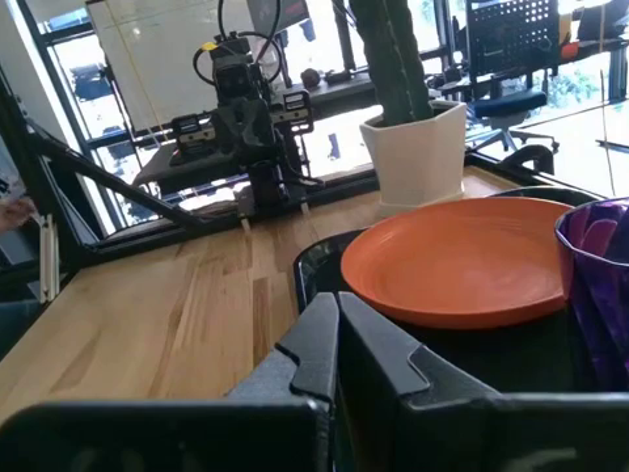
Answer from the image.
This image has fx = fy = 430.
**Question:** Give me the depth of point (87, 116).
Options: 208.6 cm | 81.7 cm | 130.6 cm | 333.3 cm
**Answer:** 333.3 cm

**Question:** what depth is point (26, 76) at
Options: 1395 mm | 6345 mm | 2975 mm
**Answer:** 2975 mm

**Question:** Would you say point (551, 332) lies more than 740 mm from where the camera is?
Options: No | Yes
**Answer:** No

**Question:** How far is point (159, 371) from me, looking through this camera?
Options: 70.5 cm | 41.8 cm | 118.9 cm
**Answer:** 41.8 cm

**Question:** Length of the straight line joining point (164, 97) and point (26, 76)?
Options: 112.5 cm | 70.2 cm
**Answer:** 112.5 cm

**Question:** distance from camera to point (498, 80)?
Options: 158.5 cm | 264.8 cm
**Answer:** 264.8 cm

